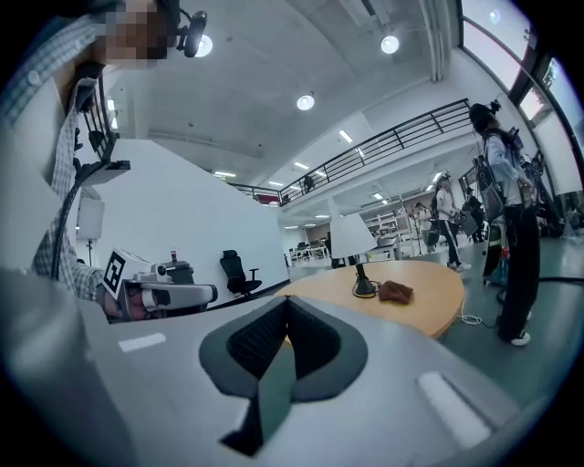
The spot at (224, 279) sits 2.27 meters from the camera.
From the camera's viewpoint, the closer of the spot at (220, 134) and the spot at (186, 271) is the spot at (186, 271).
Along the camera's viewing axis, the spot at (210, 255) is 2.19 meters out.
